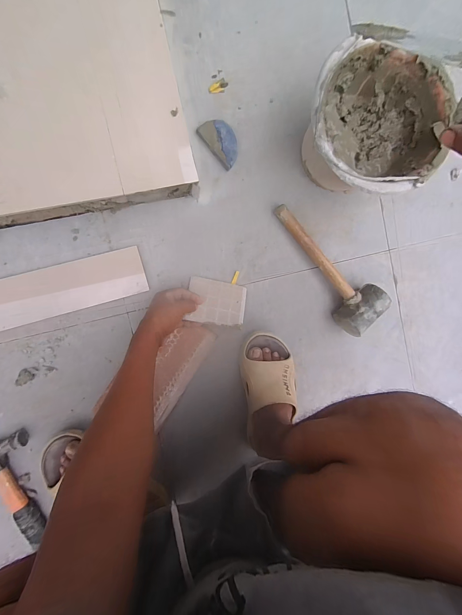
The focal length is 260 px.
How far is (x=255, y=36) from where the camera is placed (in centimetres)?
48.0

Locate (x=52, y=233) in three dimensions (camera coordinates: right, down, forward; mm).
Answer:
(-326, -138, 460)

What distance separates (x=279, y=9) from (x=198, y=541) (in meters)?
0.90

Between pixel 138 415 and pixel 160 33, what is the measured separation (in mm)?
562

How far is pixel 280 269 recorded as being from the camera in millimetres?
554

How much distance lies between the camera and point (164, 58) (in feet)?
1.24

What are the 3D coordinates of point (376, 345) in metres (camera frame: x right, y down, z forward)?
(0.343, 0.086, 0.636)

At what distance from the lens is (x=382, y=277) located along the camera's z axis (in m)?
0.62

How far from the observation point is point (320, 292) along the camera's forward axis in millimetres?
575

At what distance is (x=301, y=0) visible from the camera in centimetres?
49.4

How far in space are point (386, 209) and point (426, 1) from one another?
45.6 centimetres

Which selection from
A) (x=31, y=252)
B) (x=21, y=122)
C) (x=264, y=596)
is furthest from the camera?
(x=31, y=252)

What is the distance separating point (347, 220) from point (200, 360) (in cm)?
44.8

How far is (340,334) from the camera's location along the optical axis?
0.61 metres

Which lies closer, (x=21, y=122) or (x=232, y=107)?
(x=21, y=122)

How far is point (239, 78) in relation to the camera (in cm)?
48.9

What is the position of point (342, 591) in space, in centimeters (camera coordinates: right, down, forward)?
(7.2, 18.2, 18.8)

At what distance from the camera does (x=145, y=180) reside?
0.40m

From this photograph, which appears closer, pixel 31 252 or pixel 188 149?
pixel 188 149

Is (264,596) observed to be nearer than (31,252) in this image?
Yes

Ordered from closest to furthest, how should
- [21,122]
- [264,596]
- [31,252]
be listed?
[264,596] < [21,122] < [31,252]

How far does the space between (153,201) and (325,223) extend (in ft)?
1.22

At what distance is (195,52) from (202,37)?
3.3 cm
